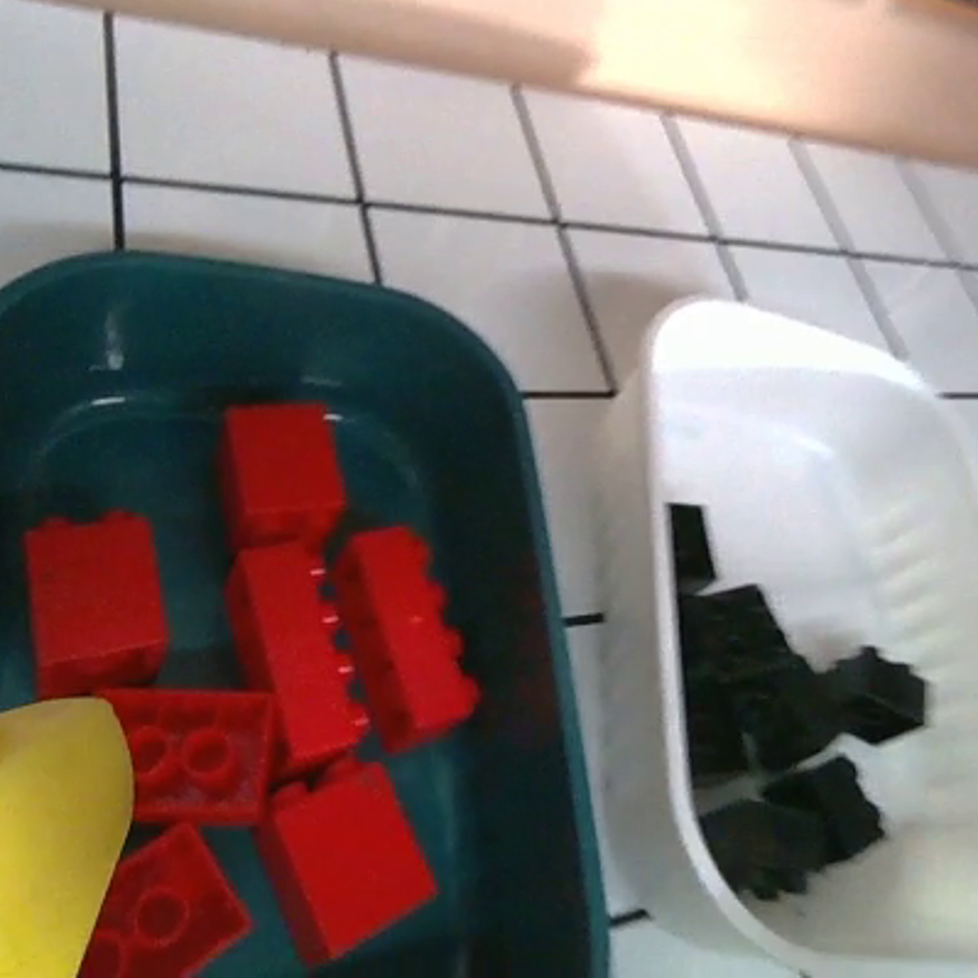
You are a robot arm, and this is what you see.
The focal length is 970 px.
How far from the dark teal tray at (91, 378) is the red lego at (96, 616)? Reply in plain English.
The vector from the red lego at (96, 616) to the dark teal tray at (91, 378) has a length of 8.8 centimetres.
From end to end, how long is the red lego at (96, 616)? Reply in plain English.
Lengthwise, the red lego at (96, 616) comes in at around 4.4 centimetres.
